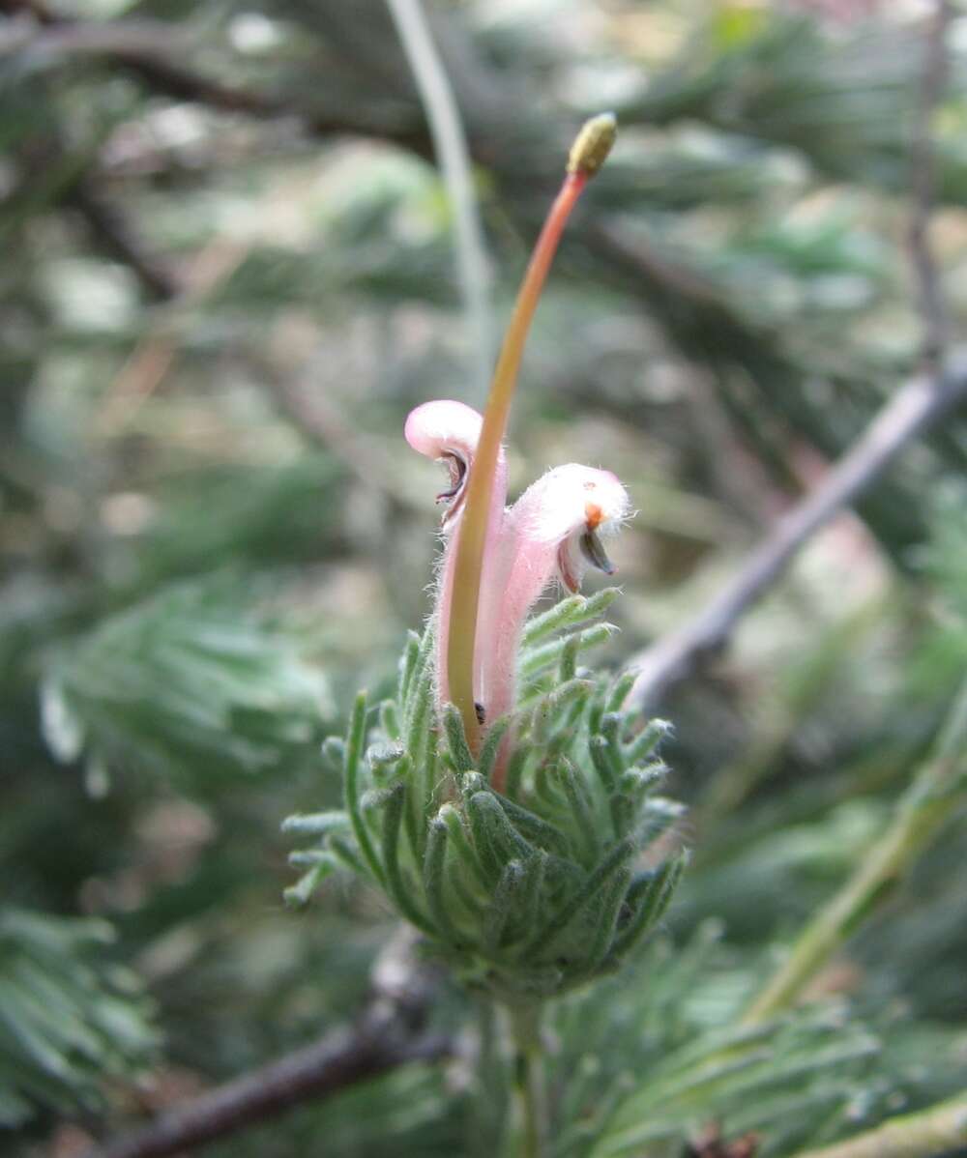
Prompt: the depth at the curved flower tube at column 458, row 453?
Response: 2.5 in

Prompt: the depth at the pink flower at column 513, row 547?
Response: 2.5 in

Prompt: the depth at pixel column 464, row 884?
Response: 2.5 in

